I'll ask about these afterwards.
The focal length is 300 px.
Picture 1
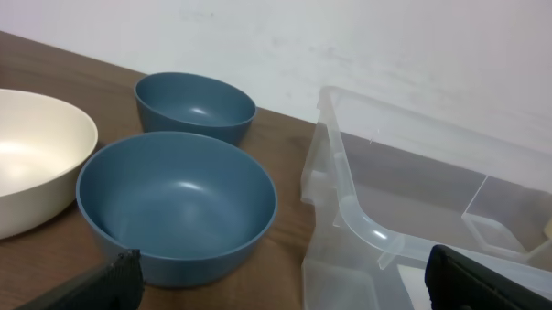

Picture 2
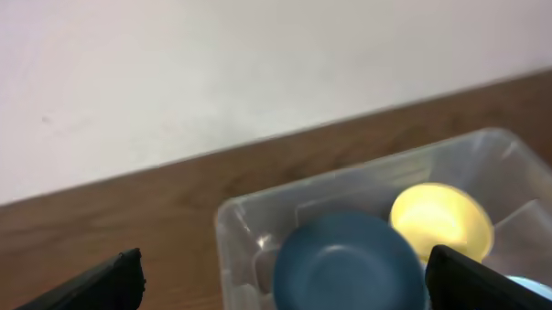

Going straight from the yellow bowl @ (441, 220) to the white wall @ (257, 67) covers 36cm.
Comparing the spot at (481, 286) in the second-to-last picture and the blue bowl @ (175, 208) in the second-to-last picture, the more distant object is the blue bowl @ (175, 208) in the second-to-last picture.
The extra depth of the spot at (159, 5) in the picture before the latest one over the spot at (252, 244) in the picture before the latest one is 30cm.
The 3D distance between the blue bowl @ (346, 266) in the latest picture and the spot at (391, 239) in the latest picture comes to 7cm.
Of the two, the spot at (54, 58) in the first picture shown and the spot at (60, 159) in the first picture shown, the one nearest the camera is the spot at (60, 159) in the first picture shown.
